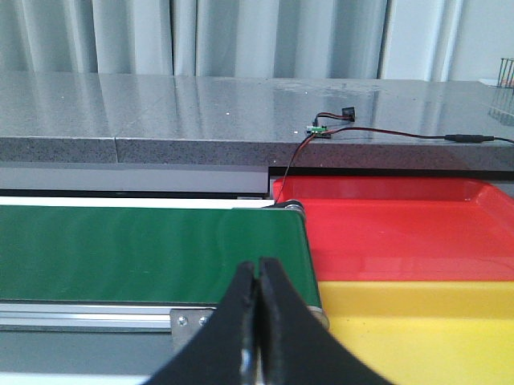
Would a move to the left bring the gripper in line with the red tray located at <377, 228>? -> No
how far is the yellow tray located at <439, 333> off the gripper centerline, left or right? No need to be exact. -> Right by 16 centimeters
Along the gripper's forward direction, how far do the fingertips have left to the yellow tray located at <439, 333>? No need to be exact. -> 19 centimeters
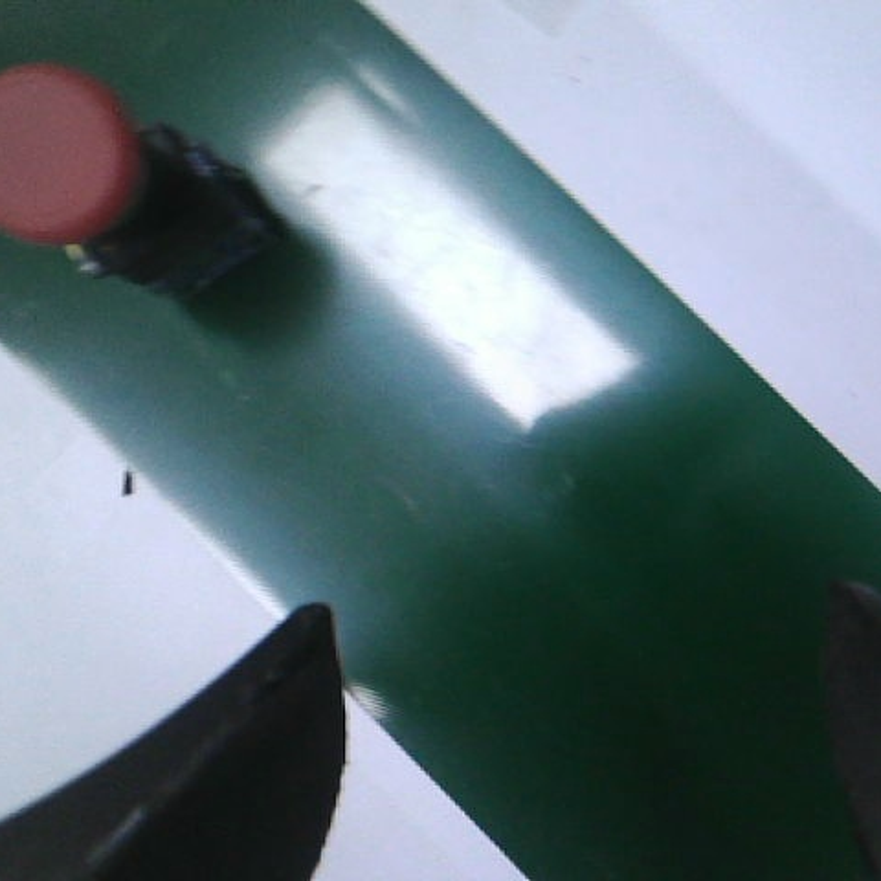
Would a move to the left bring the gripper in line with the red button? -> Yes
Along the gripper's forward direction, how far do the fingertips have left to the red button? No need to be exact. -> 8 centimeters
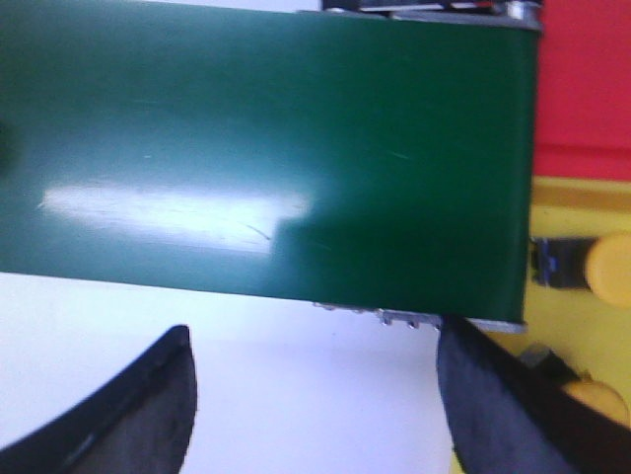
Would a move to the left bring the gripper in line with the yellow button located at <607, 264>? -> No
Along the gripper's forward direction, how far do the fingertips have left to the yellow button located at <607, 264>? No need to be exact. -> 13 centimeters
